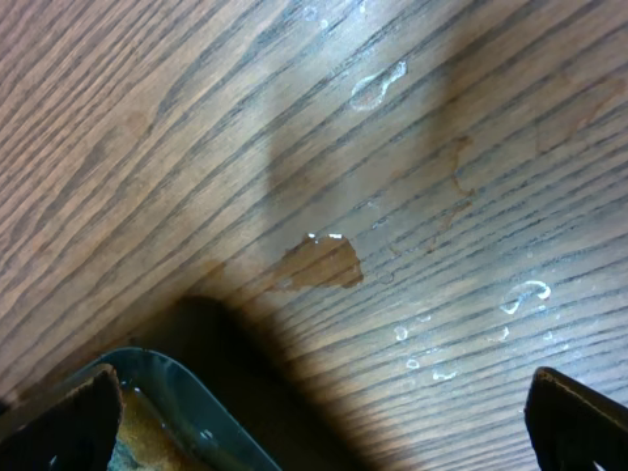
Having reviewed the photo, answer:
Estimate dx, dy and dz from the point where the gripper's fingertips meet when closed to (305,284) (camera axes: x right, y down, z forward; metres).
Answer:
(-0.005, -0.014, 0.079)

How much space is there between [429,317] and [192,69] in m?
0.13

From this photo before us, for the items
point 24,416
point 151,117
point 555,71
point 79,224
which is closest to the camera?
point 24,416

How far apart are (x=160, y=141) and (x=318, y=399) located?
0.440 ft

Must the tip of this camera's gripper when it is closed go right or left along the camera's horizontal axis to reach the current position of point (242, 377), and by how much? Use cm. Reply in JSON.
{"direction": "left", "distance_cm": 3.2}

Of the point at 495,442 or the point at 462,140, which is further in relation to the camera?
the point at 495,442

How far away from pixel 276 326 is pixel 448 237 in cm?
8.3

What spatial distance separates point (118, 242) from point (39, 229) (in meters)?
0.04

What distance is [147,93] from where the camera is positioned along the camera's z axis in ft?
0.51

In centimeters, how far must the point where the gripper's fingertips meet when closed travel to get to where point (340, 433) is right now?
12.9

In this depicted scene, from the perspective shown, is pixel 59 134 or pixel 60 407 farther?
pixel 59 134

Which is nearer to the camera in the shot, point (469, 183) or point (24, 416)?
point (24, 416)

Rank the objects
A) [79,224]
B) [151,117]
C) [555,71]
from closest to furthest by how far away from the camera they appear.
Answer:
[555,71] → [151,117] → [79,224]

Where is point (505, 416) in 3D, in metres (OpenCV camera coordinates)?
(0.083, 0.078, 0.180)

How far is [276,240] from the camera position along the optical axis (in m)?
0.17

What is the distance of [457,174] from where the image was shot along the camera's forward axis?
0.14 meters

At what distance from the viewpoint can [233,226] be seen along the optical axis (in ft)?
0.56

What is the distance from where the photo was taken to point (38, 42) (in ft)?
0.51

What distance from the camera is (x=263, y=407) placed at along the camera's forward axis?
183 millimetres

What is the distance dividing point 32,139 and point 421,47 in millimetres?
156

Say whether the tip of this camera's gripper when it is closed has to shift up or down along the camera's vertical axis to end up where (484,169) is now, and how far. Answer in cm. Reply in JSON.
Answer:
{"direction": "up", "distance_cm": 5.6}

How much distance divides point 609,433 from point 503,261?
88 millimetres

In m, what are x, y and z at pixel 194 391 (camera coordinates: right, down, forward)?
(-0.047, 0.062, 0.168)

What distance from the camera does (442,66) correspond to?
128 mm

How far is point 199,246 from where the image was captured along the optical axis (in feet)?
0.58

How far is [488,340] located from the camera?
166 mm

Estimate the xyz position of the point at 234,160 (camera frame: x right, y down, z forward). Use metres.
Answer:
(-0.029, -0.028, 0.157)
